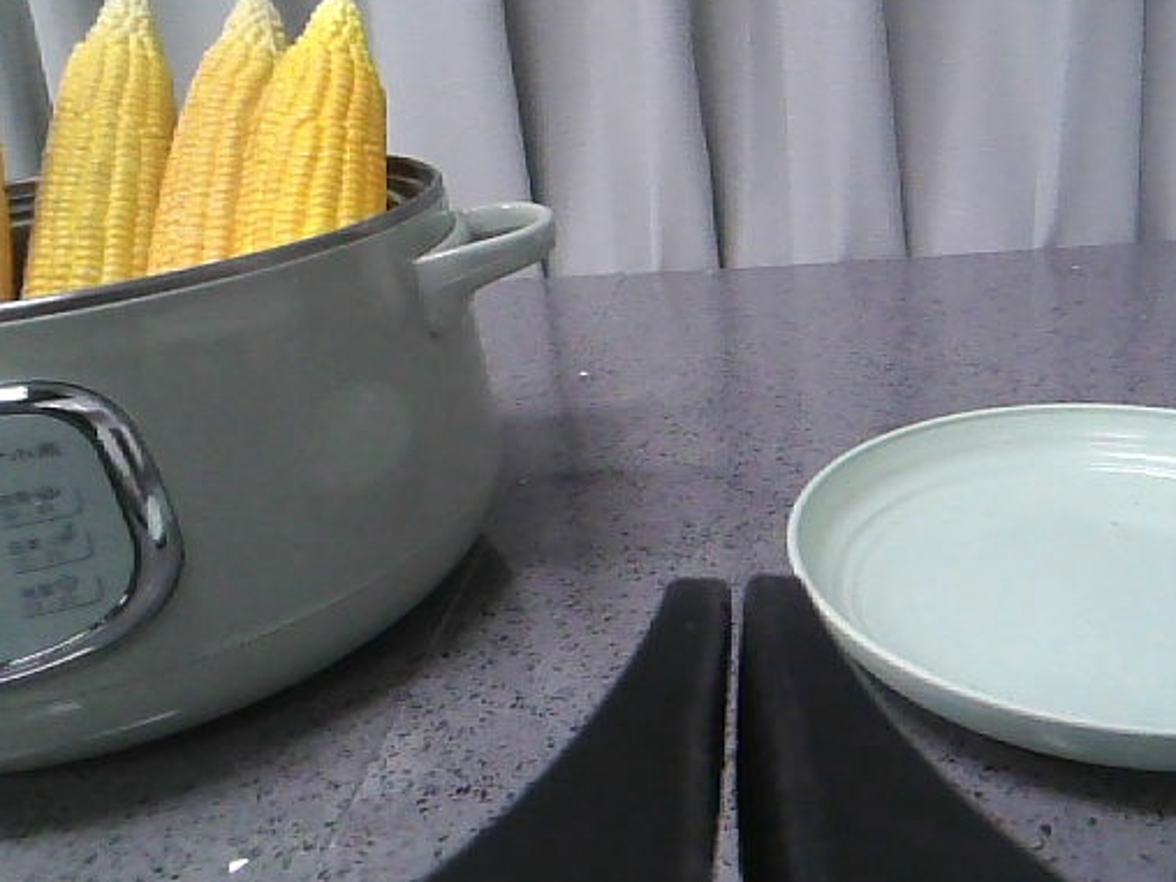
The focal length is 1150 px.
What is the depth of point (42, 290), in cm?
40.7
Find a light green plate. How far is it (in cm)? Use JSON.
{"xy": [1100, 584], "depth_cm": 36.3}
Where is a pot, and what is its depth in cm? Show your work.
Location: (253, 447)
Edge pixels: (191, 269), (335, 655)
Apparent size = √((335 - 191)² + (655 - 269)²) = 412 px
True size ≈ 11.8 cm
Distance = focal length · true size / apparent size = 1150 · 11.8 / 412 = 32.9 cm
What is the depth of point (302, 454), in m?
0.31
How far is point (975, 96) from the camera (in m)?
0.77
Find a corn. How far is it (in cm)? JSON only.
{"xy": [114, 109], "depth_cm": 43.0}
